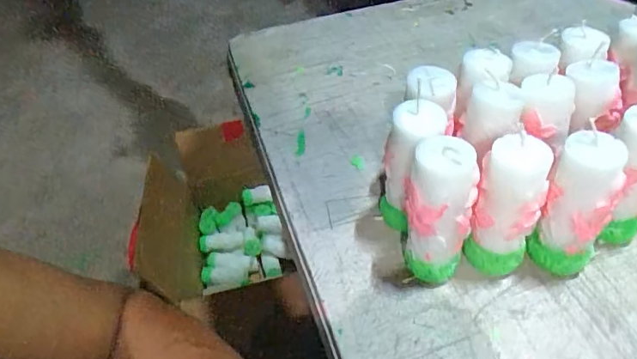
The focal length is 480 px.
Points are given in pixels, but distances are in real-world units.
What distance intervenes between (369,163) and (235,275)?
3.067 feet

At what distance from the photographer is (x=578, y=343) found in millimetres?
305

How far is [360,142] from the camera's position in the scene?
466 millimetres

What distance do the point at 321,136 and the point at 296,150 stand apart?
0.101 feet

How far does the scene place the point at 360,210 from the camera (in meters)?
0.40

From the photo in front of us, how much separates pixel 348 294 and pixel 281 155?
6.79 inches

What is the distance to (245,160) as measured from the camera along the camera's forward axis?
1.34 metres

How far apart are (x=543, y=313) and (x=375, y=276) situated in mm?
119

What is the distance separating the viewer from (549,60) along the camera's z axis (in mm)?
350

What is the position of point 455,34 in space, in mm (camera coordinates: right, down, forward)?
(178, -189, 611)

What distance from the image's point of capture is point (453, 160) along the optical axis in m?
0.28

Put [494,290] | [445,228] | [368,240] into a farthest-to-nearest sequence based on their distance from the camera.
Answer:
[368,240], [494,290], [445,228]

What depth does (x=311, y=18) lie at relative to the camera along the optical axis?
65.5 centimetres

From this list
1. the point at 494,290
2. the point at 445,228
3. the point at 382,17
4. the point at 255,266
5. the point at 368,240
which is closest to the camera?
the point at 445,228

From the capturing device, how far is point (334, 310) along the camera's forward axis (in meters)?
0.34

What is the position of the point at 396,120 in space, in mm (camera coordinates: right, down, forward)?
(51, -39, 314)

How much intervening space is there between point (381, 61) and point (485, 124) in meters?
0.28

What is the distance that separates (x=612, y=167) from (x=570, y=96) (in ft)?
0.23

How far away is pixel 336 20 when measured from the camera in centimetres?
68.4

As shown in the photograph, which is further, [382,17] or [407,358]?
[382,17]

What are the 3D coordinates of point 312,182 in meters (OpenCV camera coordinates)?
(-0.005, 0.003, 0.437)

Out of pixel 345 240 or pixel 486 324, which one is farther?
pixel 345 240

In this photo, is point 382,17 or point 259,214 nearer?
point 382,17
